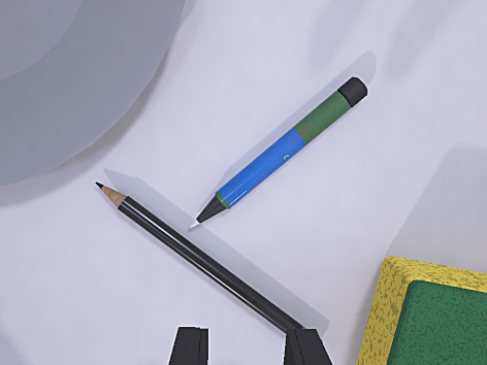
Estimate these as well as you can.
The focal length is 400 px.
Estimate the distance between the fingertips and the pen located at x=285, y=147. Around 8.0 centimetres, I'd say.
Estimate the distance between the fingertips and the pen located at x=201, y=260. Around 6.2 centimetres, I'd say.
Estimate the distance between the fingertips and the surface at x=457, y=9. Around 15.2 centimetres, I'd say.
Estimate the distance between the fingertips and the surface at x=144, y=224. Around 7.7 centimetres, I'd say.
